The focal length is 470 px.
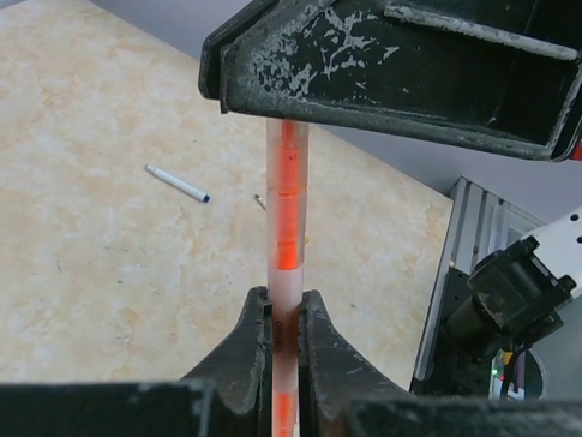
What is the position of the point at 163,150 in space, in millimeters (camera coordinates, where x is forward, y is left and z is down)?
(586, 158, -84)

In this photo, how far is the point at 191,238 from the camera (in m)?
0.511

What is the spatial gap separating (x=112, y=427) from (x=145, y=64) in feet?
2.396

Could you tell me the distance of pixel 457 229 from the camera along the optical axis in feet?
2.191

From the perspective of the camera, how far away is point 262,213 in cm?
57.1

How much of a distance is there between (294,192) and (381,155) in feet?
2.243

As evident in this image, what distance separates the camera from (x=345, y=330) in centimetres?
49.7

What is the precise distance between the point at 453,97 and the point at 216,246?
42.6cm

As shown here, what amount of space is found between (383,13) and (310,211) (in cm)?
50.7

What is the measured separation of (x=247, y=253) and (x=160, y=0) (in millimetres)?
491

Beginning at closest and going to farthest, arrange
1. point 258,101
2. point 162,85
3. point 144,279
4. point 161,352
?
point 258,101 < point 161,352 < point 144,279 < point 162,85

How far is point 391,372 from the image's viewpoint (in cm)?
48.1

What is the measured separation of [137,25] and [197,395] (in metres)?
0.887

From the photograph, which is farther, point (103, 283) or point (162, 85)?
point (162, 85)

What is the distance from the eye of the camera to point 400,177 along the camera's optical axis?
716 mm

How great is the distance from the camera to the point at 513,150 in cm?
10.8

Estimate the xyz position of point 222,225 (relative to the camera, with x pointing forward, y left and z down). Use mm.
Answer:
(539, 79, 8)

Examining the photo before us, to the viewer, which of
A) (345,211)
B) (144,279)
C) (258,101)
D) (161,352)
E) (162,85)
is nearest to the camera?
(258,101)

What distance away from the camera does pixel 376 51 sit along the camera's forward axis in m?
0.097

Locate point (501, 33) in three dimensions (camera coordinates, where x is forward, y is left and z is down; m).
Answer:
(0.103, -0.045, -0.040)

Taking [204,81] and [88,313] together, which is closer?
[204,81]

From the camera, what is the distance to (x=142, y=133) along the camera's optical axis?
0.594 m

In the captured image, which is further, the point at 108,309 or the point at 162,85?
the point at 162,85
